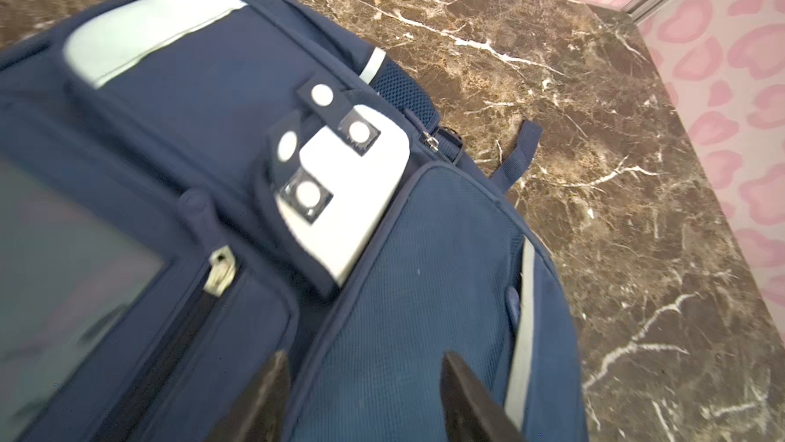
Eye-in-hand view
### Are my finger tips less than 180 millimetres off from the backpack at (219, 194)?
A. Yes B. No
A.

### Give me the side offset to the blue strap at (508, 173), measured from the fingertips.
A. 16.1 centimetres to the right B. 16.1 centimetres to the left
A.

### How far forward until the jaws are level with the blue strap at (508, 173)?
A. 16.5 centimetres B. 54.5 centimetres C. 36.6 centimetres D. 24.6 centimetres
D.

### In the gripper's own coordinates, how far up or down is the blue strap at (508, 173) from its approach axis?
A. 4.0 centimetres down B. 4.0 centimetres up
A.

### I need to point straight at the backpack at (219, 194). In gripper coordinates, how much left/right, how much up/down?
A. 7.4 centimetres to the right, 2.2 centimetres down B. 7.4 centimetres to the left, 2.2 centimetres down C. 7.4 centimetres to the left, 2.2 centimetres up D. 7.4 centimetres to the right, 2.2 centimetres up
C.

